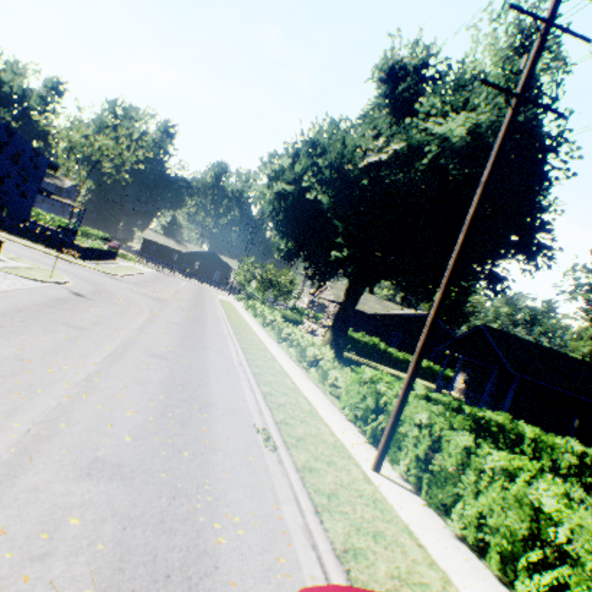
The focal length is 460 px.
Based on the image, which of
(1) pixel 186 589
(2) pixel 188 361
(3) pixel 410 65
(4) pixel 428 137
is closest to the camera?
(1) pixel 186 589

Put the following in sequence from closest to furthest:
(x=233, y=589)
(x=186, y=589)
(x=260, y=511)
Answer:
(x=186, y=589)
(x=233, y=589)
(x=260, y=511)

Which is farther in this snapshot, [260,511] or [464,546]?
[464,546]

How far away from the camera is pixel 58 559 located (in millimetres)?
4184

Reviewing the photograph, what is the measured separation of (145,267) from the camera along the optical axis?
202ft

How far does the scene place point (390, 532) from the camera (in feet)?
25.9

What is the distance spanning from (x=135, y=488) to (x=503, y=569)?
6.15m

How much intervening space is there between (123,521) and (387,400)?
9.26 m

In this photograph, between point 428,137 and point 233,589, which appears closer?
point 233,589

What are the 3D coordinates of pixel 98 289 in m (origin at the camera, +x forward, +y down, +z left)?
(23.41, -0.34, 10.54)

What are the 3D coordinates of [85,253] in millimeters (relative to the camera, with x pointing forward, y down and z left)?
(36476, -3541, 17562)

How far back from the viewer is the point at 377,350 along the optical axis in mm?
48261

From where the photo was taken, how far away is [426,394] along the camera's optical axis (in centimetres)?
1632

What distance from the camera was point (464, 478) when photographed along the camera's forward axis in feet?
30.4

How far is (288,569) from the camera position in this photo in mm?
5754

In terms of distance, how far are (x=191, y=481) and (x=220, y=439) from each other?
2243 millimetres

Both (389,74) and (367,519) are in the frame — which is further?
(389,74)

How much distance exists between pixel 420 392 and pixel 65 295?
14.1 metres

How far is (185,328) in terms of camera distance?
2181cm

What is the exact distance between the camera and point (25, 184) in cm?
3967

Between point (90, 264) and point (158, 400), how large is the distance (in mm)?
28409

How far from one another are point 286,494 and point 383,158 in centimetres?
2193

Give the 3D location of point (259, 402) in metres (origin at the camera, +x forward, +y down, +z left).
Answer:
(13.23, 3.05, 1.11)
